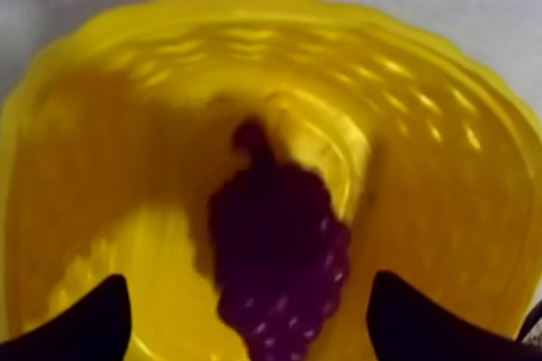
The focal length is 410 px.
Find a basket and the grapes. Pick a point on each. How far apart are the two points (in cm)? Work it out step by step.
Basket: pixel (458, 192), depth: about 16.5 cm
Grapes: pixel (279, 266), depth: about 18.2 cm
Gap across the image: about 8.6 cm
Depth gap = 18.2 - 16.5 = 1.7 cm
Distance = sqrt(gap across the image^2 + depth gap^2) = sqrt(8.6^2 + 1.7^2) = 8.8 cm
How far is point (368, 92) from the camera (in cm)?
18.6
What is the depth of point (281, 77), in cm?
20.0
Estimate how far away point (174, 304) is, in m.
0.24
